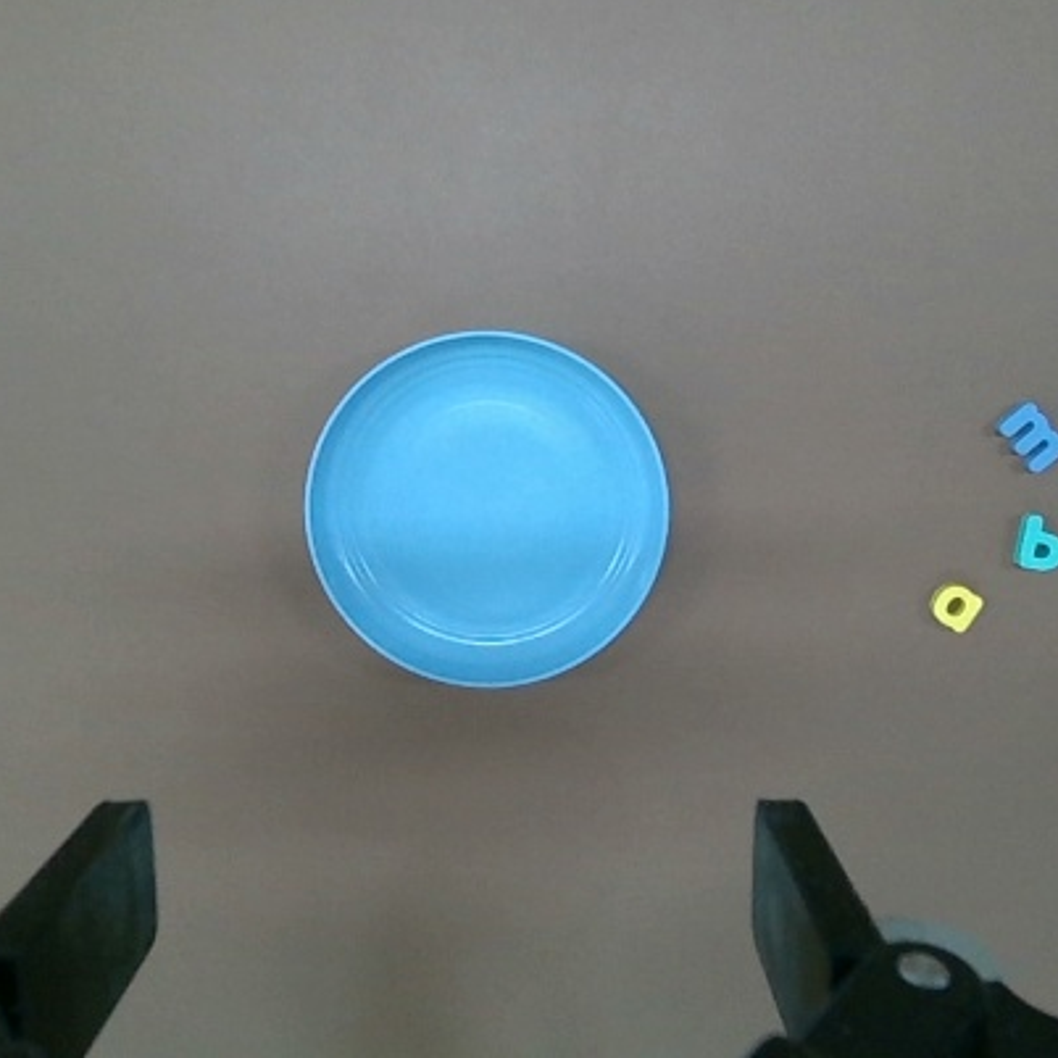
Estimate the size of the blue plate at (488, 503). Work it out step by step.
Real span ≈ 19.7 cm
Opposite edges: (306, 509), (667, 509)
Span in pixels = 667 − 306 = 361 px
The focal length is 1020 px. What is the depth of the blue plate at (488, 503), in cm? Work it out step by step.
Distance = focal length × real span / span in pixels = 1020 × 19.7 / 361 = 55.7 cm
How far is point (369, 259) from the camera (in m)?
0.564
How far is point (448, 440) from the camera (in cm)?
57.0
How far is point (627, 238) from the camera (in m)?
0.563
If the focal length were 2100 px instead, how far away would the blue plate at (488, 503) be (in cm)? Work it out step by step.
Distance = focal length × real span / span in pixels = 2100 × 19.7 / 361 = 114.6 cm
